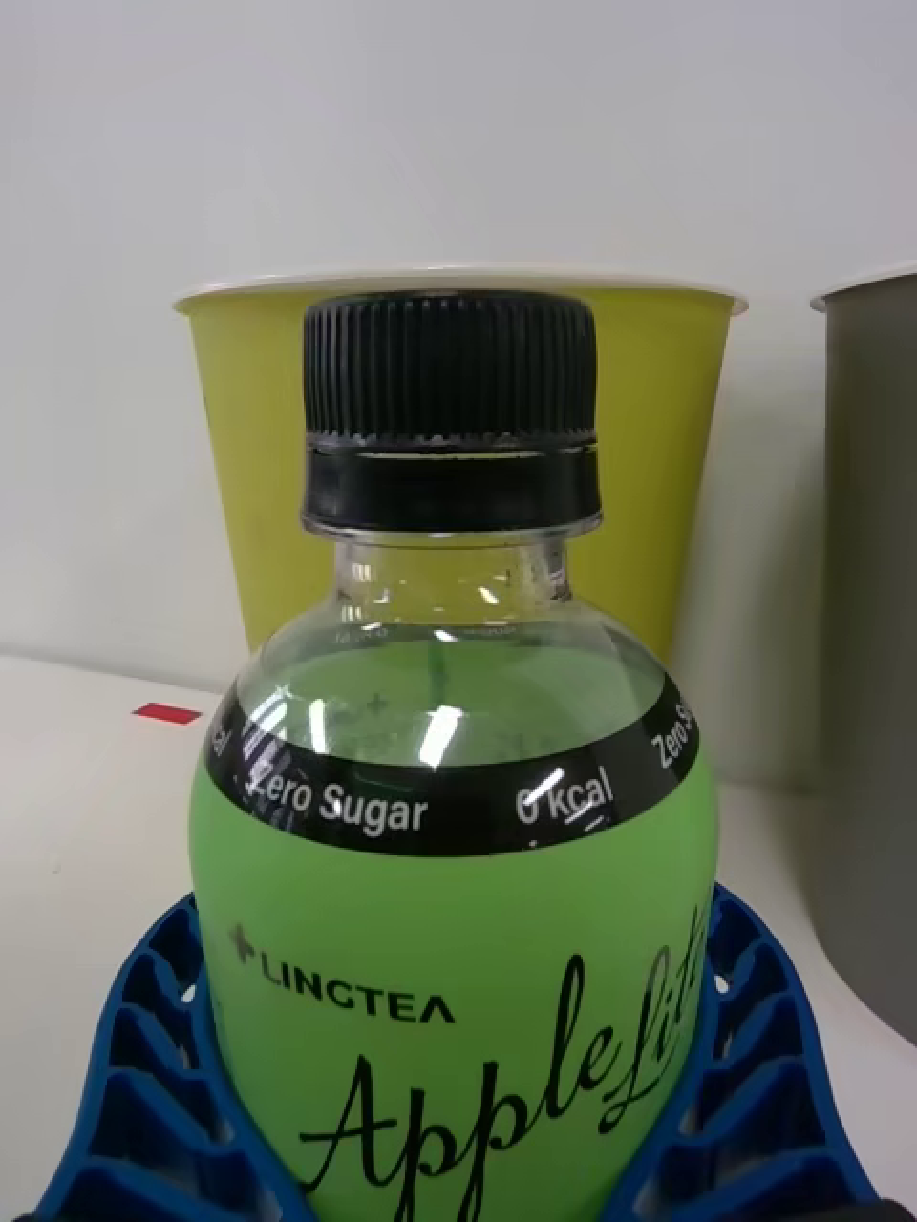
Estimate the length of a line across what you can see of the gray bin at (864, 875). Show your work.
True span ≈ 22.8 cm
Edge pixels: (864, 281), (864, 999)
Span in pixels = 999 - 281 = 718 px
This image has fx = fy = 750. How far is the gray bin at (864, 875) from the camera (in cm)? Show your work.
Distance = focal length * true span / span in pixels = 750 * 22.8 / 718 = 23.8 cm
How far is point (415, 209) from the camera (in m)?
0.361
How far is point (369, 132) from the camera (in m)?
0.358
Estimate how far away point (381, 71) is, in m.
0.348
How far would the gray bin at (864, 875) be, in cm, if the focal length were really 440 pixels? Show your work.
Distance = focal length * true span / span in pixels = 440 * 22.8 / 718 = 14.0 cm
